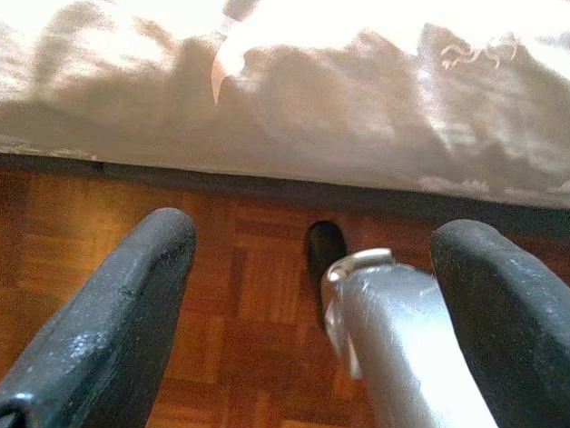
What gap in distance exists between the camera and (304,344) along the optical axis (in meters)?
0.668

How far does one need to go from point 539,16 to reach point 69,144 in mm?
338

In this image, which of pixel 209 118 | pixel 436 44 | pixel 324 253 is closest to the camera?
pixel 436 44

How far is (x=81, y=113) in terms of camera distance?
255 mm

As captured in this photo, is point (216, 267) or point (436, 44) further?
point (216, 267)

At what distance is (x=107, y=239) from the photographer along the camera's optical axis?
670 mm

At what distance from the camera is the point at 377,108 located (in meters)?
0.240

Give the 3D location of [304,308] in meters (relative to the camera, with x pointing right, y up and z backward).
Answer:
(0.035, -0.173, -0.667)

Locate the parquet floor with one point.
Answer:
[250, 298]

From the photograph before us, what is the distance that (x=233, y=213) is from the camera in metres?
0.664

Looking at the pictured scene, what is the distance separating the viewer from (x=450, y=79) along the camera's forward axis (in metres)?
0.226

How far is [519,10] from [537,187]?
0.138 m

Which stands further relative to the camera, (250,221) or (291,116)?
(250,221)

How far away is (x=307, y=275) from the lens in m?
0.665

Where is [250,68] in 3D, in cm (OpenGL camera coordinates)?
(-2.2, 8.9, -22.4)

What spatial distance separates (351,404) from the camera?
668 millimetres

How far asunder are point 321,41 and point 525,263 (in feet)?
0.613

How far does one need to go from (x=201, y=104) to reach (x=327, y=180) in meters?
0.127
